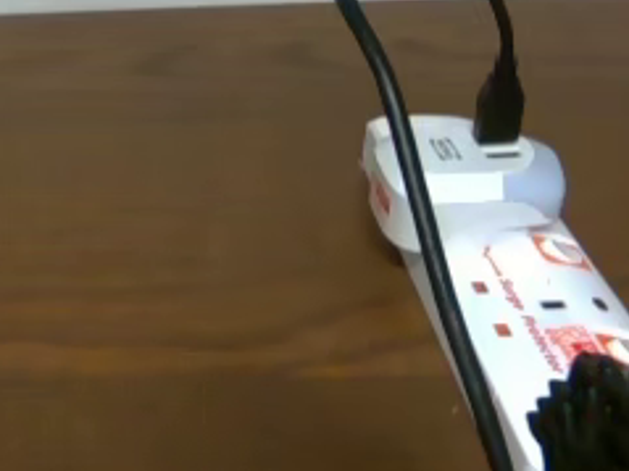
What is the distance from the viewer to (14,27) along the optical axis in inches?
22.14

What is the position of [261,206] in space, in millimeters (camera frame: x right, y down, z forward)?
(-26, -14, 412)

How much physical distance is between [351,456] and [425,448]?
0.03 metres

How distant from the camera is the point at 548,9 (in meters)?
0.62

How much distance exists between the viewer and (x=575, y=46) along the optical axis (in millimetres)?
574

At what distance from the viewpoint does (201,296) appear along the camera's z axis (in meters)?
0.36

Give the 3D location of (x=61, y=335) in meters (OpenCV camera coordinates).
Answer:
(-0.100, 0.041, 0.334)

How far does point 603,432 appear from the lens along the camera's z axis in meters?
0.10

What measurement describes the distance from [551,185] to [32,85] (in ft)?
0.99

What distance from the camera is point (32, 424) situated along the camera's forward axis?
299 millimetres

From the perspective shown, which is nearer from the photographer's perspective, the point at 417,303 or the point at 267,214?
the point at 417,303

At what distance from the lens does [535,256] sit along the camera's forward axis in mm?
350

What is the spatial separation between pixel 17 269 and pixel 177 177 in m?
0.10

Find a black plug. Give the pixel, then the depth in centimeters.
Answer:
(501, 98), 35.2 centimeters

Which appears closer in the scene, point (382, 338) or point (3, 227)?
point (382, 338)

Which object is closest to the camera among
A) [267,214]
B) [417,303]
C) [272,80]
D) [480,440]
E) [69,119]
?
[480,440]

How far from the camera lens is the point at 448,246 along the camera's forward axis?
1.161ft

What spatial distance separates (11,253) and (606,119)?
0.32m
